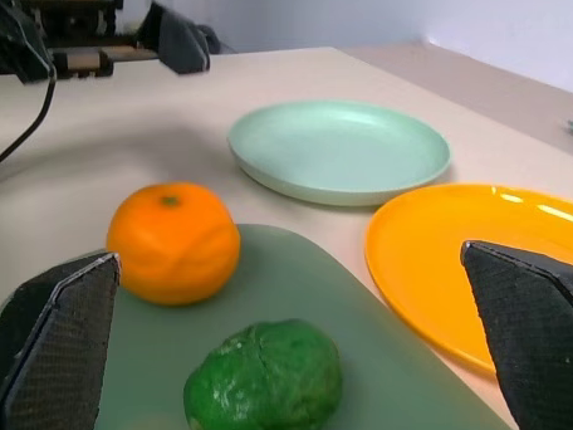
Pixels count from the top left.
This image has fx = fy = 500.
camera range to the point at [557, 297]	7.6 centimetres
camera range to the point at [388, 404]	23.8 centimetres
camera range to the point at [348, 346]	26.8 centimetres
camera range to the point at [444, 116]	59.8 centimetres
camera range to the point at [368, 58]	80.9 centimetres
